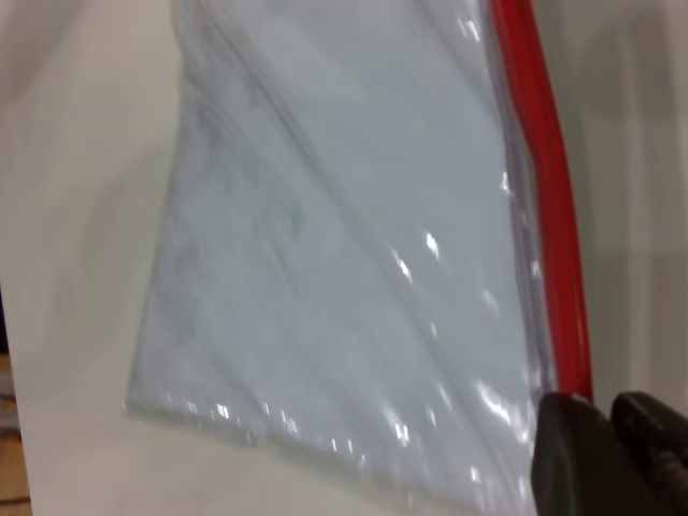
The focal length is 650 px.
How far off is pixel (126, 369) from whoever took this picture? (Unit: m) 0.295 metres
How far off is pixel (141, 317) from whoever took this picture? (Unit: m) 0.295 metres
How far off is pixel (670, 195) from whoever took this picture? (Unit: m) 0.150 metres
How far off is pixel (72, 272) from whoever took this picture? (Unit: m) 0.344 metres
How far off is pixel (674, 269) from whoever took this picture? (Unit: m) 0.147 metres
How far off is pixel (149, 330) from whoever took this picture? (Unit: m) 0.293 metres
